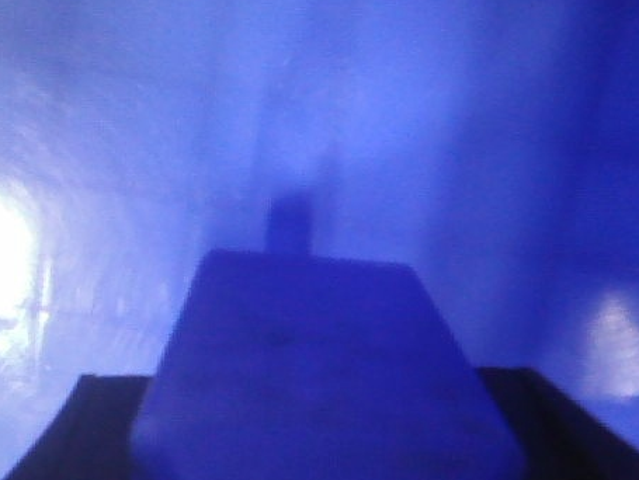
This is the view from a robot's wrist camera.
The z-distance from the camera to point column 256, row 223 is 16.8 cm.
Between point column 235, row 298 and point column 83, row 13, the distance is 8.9 cm.
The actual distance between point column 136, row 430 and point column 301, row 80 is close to 10.6 cm.
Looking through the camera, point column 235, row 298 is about 10.7 cm away.
